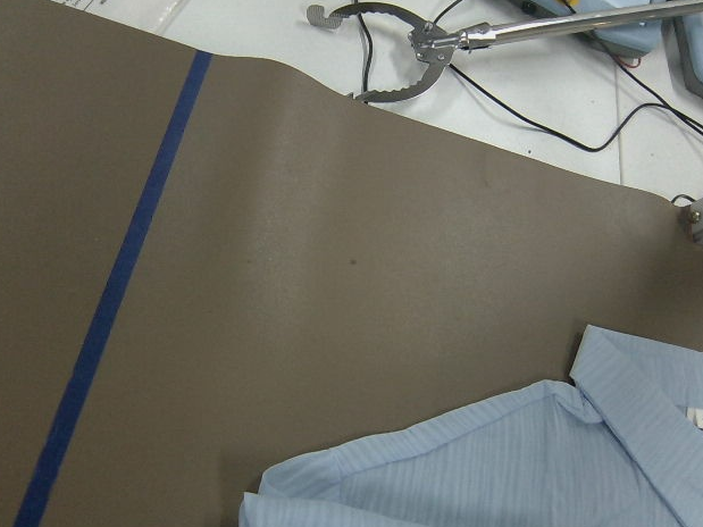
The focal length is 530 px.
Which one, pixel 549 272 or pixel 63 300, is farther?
pixel 549 272

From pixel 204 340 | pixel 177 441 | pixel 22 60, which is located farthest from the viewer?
pixel 22 60

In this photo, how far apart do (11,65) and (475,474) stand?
1.137 feet

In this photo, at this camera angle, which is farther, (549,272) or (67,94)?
(549,272)

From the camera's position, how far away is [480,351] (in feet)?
1.035

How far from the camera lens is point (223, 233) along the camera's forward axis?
29.7 centimetres

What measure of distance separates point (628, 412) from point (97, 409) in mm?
299

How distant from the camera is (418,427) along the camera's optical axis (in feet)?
0.942

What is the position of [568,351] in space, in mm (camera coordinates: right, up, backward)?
(136, -55, -333)

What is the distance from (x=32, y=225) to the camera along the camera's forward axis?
0.887 feet

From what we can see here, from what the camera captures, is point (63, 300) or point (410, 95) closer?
point (63, 300)

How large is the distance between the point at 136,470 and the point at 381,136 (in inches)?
9.53

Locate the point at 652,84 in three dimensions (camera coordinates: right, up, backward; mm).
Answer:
(356, 212, -626)

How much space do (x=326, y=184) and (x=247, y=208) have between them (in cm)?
5.3

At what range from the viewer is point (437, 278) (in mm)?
325

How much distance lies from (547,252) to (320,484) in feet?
0.688

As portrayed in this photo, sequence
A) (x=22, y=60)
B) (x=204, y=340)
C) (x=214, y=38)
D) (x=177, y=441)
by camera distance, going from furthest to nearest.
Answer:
(x=214, y=38)
(x=22, y=60)
(x=204, y=340)
(x=177, y=441)

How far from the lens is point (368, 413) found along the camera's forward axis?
28.4 cm

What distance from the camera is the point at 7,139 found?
283 millimetres

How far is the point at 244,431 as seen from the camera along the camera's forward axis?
0.263 meters

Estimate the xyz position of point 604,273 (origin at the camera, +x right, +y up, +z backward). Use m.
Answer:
(0.173, -0.007, -0.363)

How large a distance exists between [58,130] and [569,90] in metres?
0.510

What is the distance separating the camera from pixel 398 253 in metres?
0.324
